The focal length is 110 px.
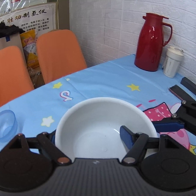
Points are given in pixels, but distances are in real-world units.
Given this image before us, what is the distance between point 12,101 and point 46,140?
0.360m

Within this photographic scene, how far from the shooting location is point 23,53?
0.767 meters

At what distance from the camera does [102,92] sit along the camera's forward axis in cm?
36.5

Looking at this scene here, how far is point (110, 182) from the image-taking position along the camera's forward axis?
42mm

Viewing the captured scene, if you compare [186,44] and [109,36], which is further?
[109,36]

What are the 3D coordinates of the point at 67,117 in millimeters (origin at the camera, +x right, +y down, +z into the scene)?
(-31, 20, 111)

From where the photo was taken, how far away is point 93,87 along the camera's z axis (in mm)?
385

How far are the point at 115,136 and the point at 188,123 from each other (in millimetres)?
93

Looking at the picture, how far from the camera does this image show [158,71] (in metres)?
0.505

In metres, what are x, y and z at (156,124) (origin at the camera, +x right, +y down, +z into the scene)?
(0.078, 0.035, 0.131)

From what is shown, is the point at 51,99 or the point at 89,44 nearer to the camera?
the point at 51,99

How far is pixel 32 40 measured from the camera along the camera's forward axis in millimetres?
857

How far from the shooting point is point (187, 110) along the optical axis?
102 millimetres

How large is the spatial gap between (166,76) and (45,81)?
2.508 ft

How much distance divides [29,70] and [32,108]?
751mm

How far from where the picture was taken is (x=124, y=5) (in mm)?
512

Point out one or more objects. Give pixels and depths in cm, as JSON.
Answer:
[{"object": "red jug", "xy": [151, 43], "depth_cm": 42.6}, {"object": "white bowl", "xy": [93, 129], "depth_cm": 13.6}, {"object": "small blue bowl", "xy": [3, 126], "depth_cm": 23.8}, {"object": "blue table", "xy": [108, 78], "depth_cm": 42.9}]

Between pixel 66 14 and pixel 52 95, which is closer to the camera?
pixel 52 95
